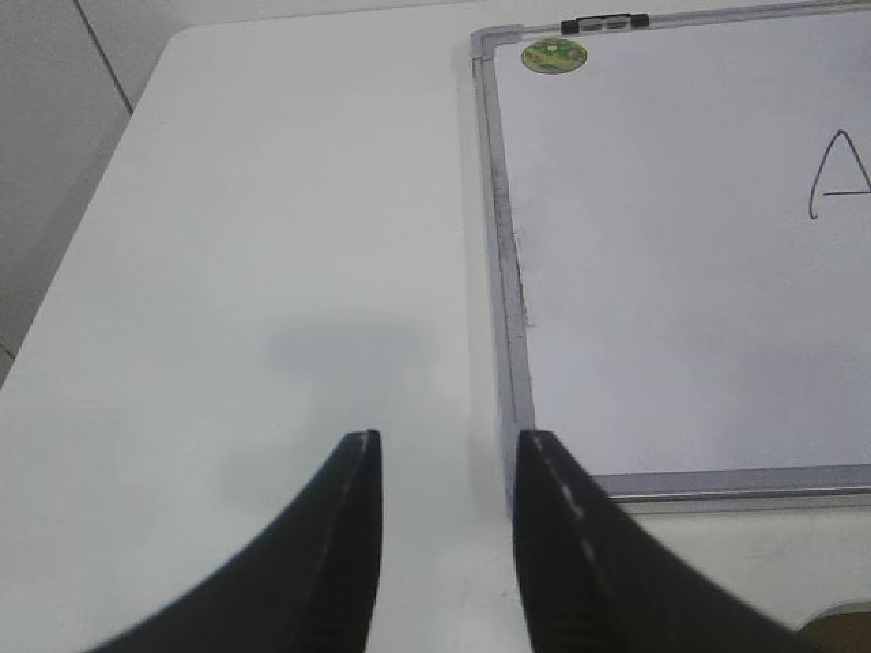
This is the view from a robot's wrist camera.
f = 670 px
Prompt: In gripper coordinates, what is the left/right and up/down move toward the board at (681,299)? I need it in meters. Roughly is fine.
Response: 0.14 meters right / 0.07 meters down

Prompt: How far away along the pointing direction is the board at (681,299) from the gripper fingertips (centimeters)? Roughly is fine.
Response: approx. 28 centimeters

